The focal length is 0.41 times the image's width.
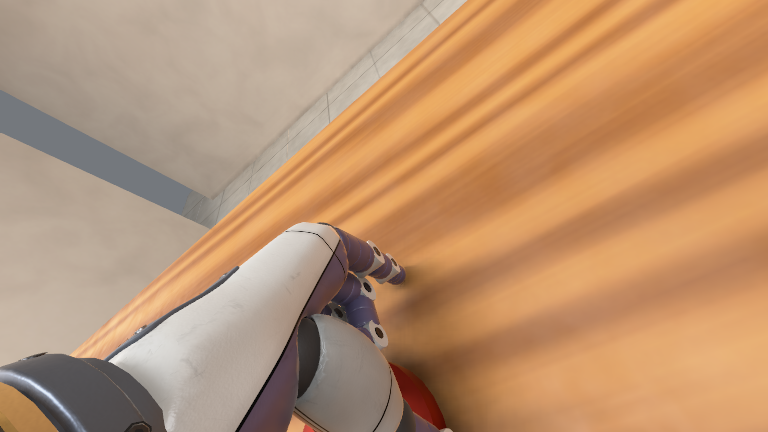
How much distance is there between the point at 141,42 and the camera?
92.30 inches

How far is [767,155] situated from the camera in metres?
0.13

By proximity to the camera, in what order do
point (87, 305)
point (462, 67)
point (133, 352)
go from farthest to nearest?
point (87, 305), point (462, 67), point (133, 352)

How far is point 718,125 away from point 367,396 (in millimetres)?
189

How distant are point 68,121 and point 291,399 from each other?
3.69 meters

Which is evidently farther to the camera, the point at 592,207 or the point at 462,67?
the point at 462,67

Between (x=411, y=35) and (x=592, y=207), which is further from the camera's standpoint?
(x=411, y=35)

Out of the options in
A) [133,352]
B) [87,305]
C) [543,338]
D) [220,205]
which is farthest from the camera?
[220,205]

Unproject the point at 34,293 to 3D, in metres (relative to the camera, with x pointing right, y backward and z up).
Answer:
(-1.852, -1.740, -0.411)

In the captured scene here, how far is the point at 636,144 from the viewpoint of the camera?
16.7 cm

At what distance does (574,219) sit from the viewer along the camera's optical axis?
0.554 feet

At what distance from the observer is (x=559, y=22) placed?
0.24 meters

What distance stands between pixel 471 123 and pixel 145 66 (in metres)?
3.06

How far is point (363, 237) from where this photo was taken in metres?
0.27

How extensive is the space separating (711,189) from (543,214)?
6.7 centimetres

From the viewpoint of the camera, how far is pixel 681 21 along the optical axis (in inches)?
7.21

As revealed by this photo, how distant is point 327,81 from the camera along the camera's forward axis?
9.047 feet

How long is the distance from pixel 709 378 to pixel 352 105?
38.0 centimetres

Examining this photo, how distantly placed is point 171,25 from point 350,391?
3.00 m

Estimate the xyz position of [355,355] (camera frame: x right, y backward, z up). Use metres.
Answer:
(-0.008, -0.096, -0.041)

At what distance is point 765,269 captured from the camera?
11.8 cm

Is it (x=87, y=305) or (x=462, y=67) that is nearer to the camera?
(x=462, y=67)

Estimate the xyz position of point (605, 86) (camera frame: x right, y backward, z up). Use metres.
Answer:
(0.131, -0.194, 0.077)
